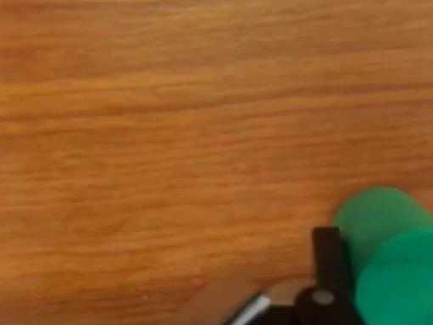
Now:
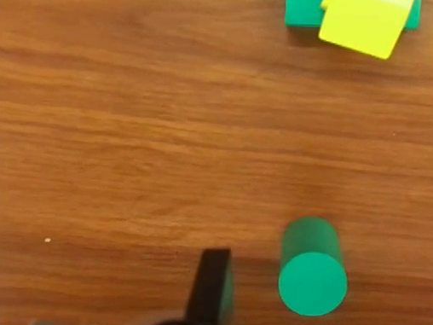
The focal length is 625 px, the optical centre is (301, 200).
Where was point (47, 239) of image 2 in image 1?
out of view
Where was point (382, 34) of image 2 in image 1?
out of view
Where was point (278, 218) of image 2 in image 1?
[299, 206]
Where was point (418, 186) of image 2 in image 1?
out of view
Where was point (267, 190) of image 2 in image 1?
[272, 163]
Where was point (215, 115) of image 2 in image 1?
[166, 55]
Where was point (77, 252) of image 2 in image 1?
out of view
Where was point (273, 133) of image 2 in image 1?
[265, 66]
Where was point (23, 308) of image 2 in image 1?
out of view
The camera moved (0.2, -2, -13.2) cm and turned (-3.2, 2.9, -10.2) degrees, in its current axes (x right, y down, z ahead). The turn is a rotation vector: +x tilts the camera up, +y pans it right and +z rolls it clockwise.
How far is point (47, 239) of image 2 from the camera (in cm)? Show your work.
Same point in image 1: out of view, so can't triangulate
Depth ≈ 34.0 cm
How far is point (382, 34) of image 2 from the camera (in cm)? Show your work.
Same point in image 1: out of view, so can't triangulate
Depth ≈ 24.3 cm
